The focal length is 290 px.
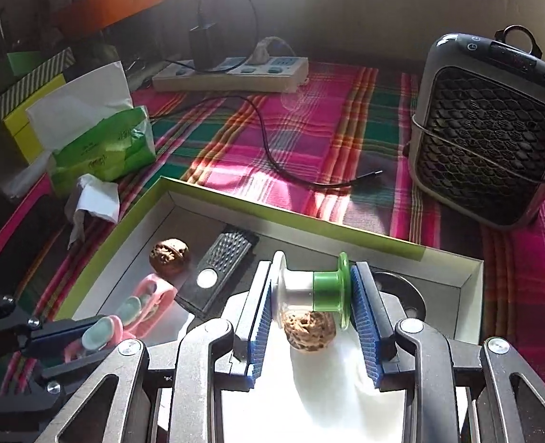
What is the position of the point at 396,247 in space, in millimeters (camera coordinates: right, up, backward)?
(71, -16, -159)

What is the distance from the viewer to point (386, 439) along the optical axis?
11.7 centimetres

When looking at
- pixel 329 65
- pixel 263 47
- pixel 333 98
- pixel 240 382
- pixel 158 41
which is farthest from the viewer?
pixel 158 41

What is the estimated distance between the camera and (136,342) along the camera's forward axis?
0.246 ft

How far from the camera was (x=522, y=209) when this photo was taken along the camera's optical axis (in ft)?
0.478

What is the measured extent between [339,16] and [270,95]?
0.697 feet

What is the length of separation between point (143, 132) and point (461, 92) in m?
0.284

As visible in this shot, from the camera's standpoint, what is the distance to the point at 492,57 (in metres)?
0.113

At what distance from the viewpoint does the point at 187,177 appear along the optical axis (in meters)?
0.271

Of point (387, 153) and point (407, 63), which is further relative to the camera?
point (407, 63)

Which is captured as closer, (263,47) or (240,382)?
(240,382)

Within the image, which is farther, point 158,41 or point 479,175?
point 158,41

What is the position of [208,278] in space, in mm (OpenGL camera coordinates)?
(-39, -35, -175)

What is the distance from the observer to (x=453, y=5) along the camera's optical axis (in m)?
0.297

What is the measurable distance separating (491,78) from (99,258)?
280mm

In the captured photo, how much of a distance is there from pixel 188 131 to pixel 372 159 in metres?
0.213

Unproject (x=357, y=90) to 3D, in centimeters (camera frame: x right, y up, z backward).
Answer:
(10.8, 16.9, -34.4)

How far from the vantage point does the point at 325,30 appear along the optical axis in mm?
425

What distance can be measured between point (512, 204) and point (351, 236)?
117 millimetres

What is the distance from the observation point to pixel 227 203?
0.205m

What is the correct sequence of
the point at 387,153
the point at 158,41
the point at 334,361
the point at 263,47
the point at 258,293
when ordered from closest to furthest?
the point at 258,293, the point at 334,361, the point at 387,153, the point at 263,47, the point at 158,41

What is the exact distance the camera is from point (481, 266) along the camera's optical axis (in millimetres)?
134
